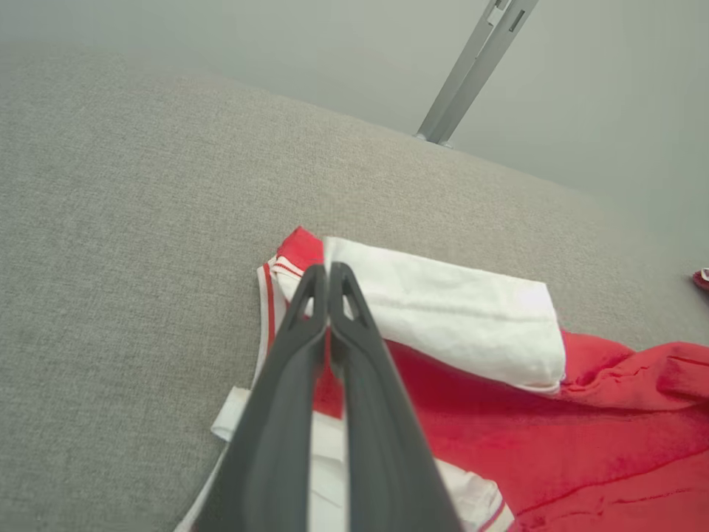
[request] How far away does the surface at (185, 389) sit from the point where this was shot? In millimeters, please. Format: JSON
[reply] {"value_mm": 173}
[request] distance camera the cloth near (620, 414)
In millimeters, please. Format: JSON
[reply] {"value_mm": 270}
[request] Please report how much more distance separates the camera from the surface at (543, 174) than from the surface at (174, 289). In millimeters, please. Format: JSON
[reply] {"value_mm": 659}
